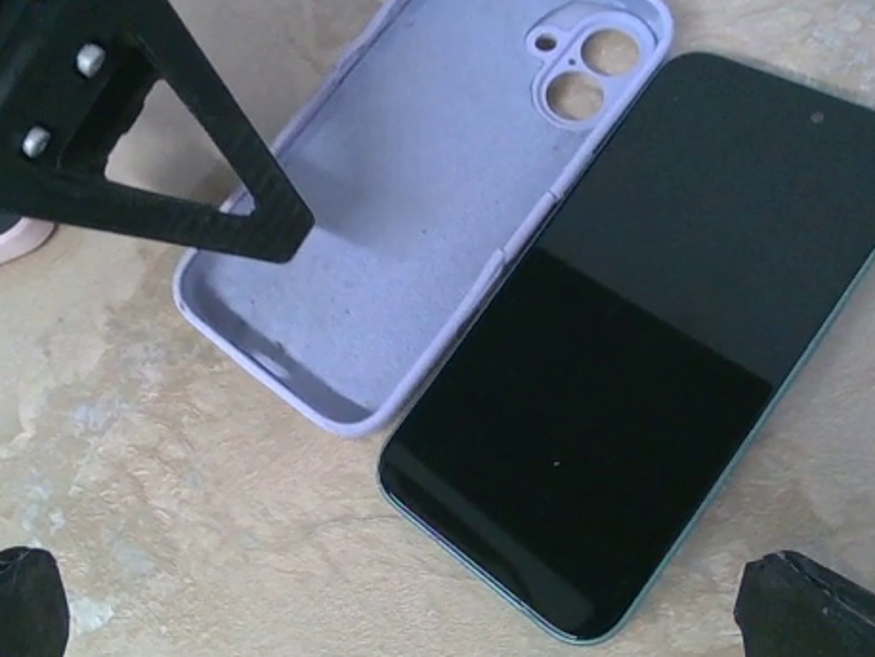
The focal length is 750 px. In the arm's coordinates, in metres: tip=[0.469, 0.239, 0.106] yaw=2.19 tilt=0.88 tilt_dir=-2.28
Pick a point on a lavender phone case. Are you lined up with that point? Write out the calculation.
Lavender phone case: at (430, 155)
Where the gripper would land if lowered vertically: (511, 615)
Offset right in the picture ~ -0.017 m
Offset up in the picture ~ 0.128 m
Picture right, in the arm's axes = (cos(yaw), sin(yaw)) = (cos(2.19), sin(2.19)) = (-0.580, 0.814)
Picture up, in the arm's axes = (-sin(yaw), cos(yaw)) = (-0.814, -0.580)
Move = offset right * picture right + offset up * picture up = -0.017 * (-0.580, 0.814) + 0.128 * (-0.814, -0.580) = (-0.094, -0.088) m
Target = tip + move = (0.469, 0.239) + (-0.094, -0.088) = (0.375, 0.151) m
Length of the move = sqrt((-0.094)**2 + (-0.088)**2) = 0.129 m
Lined up (within 0.02 m)? 0.129 >= 0.02, so no
